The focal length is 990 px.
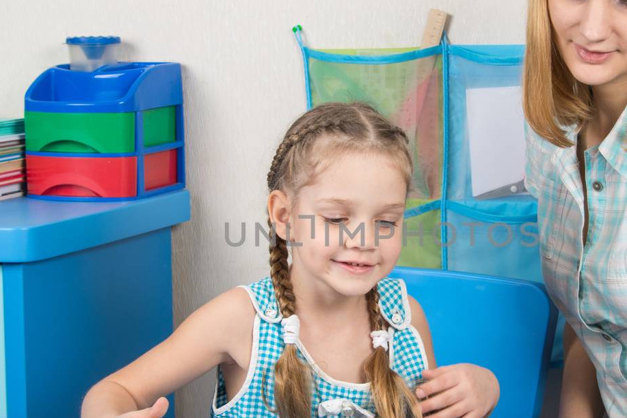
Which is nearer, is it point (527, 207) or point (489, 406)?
point (489, 406)

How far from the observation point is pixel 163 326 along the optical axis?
5.79 ft

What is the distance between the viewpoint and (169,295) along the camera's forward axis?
1793 mm

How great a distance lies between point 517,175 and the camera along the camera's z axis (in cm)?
161

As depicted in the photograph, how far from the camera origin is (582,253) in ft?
4.18

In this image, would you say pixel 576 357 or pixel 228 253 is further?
pixel 228 253

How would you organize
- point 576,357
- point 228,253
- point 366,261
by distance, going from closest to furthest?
point 366,261 → point 576,357 → point 228,253

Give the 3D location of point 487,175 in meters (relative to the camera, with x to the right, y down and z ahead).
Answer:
(0.29, -0.06, 1.61)

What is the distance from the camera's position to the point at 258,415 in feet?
3.94

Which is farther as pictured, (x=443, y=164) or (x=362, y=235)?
(x=443, y=164)

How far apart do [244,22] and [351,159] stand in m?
0.67

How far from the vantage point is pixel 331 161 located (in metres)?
1.18

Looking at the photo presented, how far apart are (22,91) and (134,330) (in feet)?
1.80

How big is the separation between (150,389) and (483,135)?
2.42 feet

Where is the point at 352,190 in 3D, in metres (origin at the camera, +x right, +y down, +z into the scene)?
(0.05, -0.02, 1.15)

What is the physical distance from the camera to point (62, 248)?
1429 millimetres

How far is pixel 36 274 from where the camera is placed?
1391mm

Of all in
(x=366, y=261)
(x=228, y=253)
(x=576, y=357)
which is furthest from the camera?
(x=228, y=253)

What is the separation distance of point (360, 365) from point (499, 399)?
0.96 feet

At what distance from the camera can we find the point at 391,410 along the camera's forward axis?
1.16 metres

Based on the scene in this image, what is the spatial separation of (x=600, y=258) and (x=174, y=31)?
0.92 meters

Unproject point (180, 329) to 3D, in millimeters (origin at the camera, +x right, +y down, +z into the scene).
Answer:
(-159, 145, 1198)

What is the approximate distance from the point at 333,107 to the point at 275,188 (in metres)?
0.13
